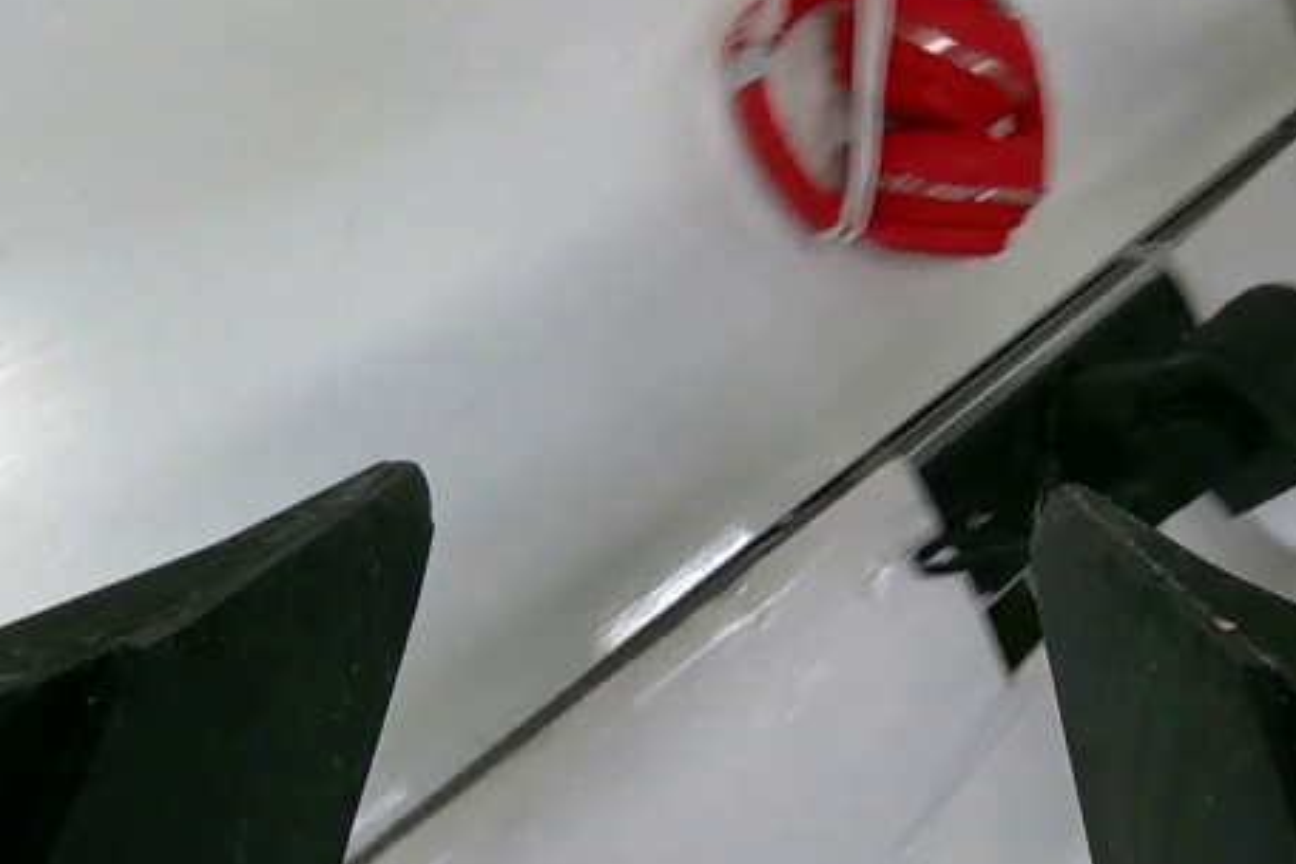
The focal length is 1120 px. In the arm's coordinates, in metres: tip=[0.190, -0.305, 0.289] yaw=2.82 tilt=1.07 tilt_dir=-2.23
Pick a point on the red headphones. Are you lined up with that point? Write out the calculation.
Red headphones: at (891, 106)
Going straight down, the gripper lands at: (345, 485)
Offset right in the image: about 0.197 m
Offset up in the image: about 0.155 m
Image right, in the arm's axes = (cos(yaw), sin(yaw)) = (cos(2.82), sin(2.82)) = (-0.949, 0.316)
Image up, in the arm's axes = (-sin(yaw), cos(yaw)) = (-0.316, -0.949)
Move = offset right * image right + offset up * image up = 0.197 * (-0.949, 0.316) + 0.155 * (-0.316, -0.949) = (-0.236, -0.085) m
Goal = tip + move = (0.190, -0.305) + (-0.236, -0.085) = (-0.046, -0.390) m
Distance to move = sqrt((-0.236)^2 + (-0.085)^2) = 0.251 m
Lined up (within 0.02 m)? 0.251 >= 0.02, so no
